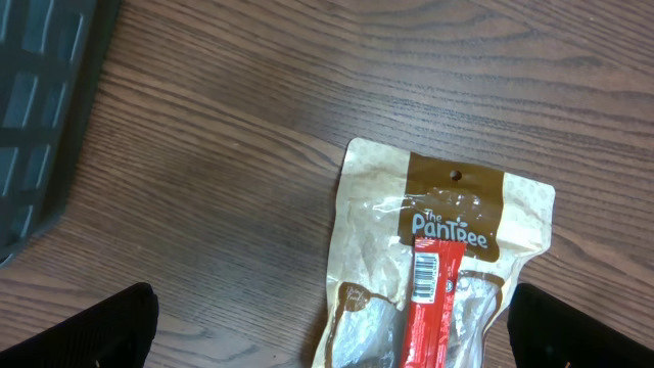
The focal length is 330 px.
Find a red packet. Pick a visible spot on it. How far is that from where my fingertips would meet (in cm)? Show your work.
Where the fingertips would meet: pixel (324, 302), depth ≈ 9.5 cm
Red packet: pixel (436, 254), depth ≈ 21.3 cm
Forward = object depth - fingertip depth = 21.3 - 9.5 = 11.8 cm
Right of the fingertips ≈ 7.1 cm
Down from the fingertips ≈ 1.1 cm
Total distance = √(forward² + right² + down²) = √(11.8² + 7.1² + 1.1²) = 13.8 cm
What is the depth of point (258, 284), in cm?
24.5
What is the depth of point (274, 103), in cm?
22.8
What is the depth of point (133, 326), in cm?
8.3
